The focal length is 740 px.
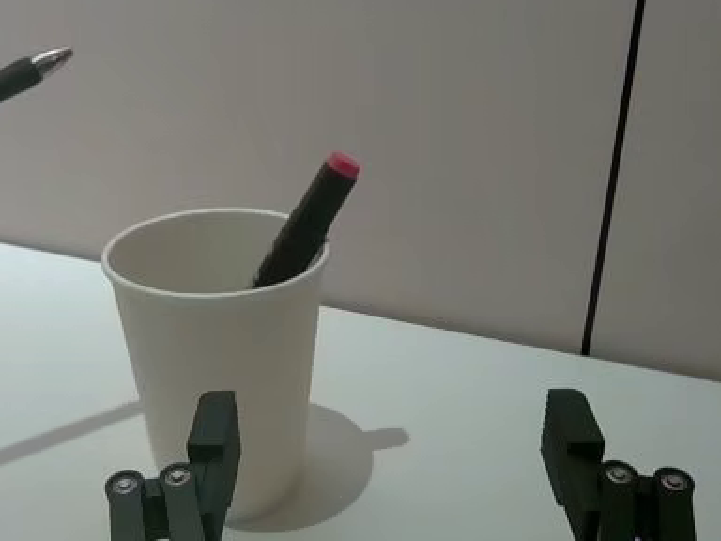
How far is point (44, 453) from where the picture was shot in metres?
0.345

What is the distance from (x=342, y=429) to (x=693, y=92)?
0.243 m

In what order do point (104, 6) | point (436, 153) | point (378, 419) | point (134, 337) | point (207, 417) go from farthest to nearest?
1. point (104, 6)
2. point (436, 153)
3. point (378, 419)
4. point (134, 337)
5. point (207, 417)

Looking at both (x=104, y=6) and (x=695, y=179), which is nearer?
(x=695, y=179)

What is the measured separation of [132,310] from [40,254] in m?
0.335

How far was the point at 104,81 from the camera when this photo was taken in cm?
48.3

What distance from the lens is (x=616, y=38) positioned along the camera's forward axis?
1.212 feet

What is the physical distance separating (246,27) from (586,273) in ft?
0.806

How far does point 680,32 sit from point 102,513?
0.347 meters

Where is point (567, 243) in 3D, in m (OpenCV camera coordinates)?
(0.118, -0.016, 0.423)

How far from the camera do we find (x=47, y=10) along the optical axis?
18.72 inches

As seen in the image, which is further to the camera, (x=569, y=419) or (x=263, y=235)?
(x=263, y=235)

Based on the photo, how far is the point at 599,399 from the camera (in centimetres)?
40.0

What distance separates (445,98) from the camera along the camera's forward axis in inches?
16.20

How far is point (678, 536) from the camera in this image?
14.2 cm

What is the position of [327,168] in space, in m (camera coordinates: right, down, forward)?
(-0.013, -0.040, 0.285)

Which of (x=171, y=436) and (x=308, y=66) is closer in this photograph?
(x=171, y=436)

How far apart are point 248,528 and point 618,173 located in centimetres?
26.1

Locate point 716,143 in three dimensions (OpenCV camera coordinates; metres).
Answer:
(0.180, -0.064, 0.374)

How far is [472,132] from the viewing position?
1.361ft

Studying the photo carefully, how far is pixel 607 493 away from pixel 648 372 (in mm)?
301

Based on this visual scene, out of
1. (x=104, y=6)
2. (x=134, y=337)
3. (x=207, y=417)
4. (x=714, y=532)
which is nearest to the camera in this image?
(x=207, y=417)

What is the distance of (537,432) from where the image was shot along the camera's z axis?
1.220ft
